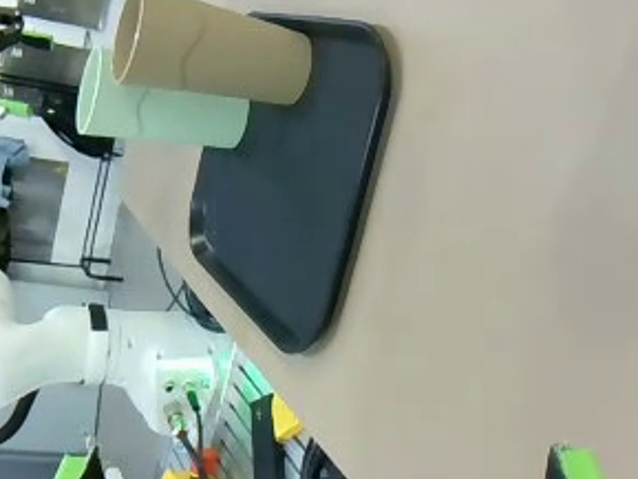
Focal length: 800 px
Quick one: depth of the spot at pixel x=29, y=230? 434.5 centimeters.
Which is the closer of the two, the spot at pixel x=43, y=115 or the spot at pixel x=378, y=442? The spot at pixel x=378, y=442.
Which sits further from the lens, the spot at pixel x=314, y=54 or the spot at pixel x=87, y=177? The spot at pixel x=87, y=177.
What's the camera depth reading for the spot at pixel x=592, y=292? 37.7 centimeters.
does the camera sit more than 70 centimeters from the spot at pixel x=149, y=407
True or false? True.
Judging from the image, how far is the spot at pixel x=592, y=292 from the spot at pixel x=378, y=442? 20.6 centimeters.
